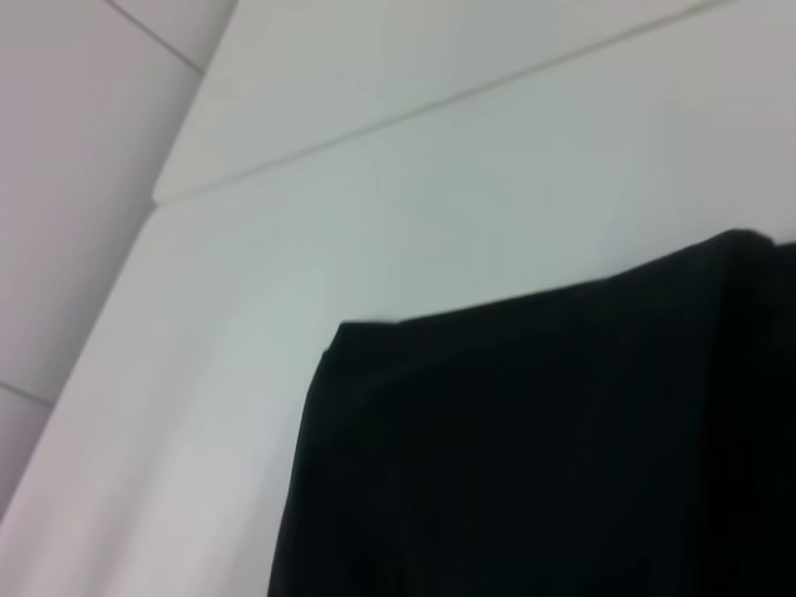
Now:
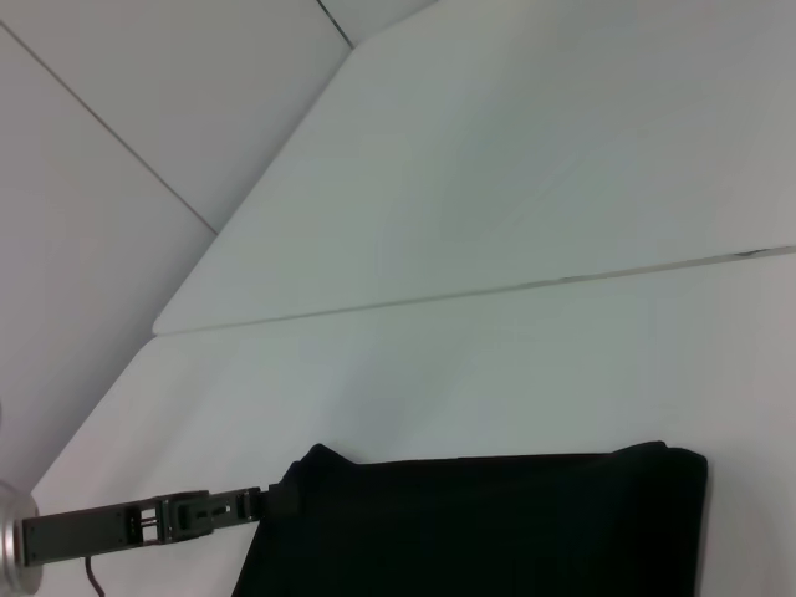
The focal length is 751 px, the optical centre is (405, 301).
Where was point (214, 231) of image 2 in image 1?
[201, 75]
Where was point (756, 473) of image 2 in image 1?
out of view
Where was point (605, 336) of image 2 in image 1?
[775, 79]
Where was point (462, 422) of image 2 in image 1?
[572, 236]
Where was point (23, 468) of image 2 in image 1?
[44, 372]
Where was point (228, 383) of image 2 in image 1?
[251, 243]
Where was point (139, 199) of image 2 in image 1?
[106, 46]
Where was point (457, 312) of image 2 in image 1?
[533, 98]
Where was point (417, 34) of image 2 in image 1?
out of view
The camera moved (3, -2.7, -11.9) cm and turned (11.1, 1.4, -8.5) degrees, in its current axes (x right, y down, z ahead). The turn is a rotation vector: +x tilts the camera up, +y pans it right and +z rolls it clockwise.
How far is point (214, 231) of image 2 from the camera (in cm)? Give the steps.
In image 1: (201, 75)
Lens distortion: small
Corrected for the turn = (201, 75) rotated by (-11.1, -1.4, 8.5) degrees = (214, 198)
Shift in y = 198 − 231 = -33 px
Pixels from centre = 198 − 301 = -103 px
Depth = (focal length × move down − pixels from centre × move ahead) / shift = (751 × (-2.7) − (-103) × (-11.9)) / (-33) = (-2027.7 − 1225.7) / (-33) = -3253.4 / (-33) = 98.6 cm
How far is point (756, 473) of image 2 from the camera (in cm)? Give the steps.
In image 1: out of view, so can't triangulate
Depth ≈ 32.1 cm
